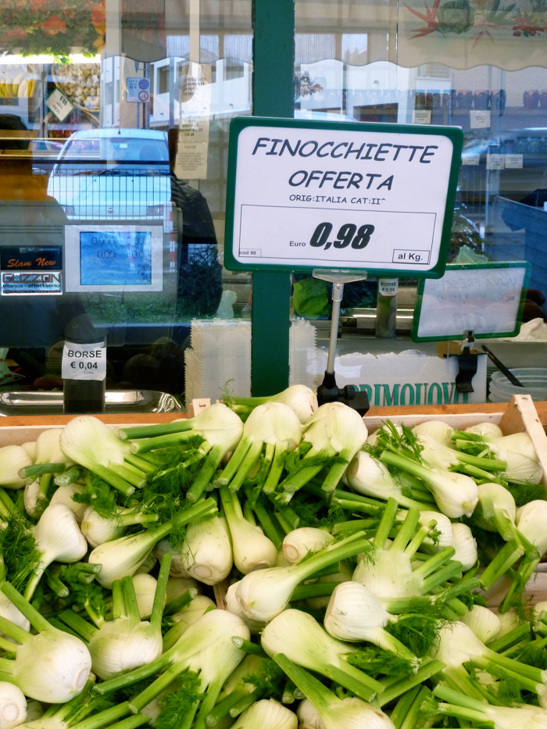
Do you think the metal sign pole or the fennel bulb at column 182, row 649 is closer to the camera?

the fennel bulb

Can you estimate how long the metal sign pole is in m?

0.17 m

